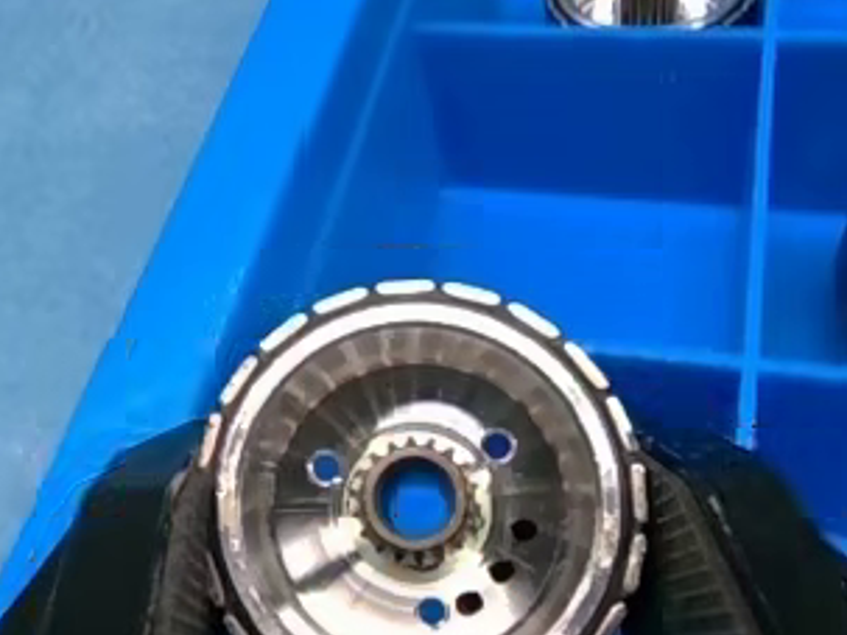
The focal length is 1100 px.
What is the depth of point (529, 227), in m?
0.178
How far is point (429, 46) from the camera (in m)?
0.165
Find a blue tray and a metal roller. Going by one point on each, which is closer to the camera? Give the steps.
Blue tray: pixel (655, 188), depth ≈ 17.3 cm
Metal roller: pixel (420, 454), depth ≈ 10.0 cm
Comparison: 10.0 < 17.3
Closer to the camera: metal roller
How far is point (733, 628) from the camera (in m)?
0.071
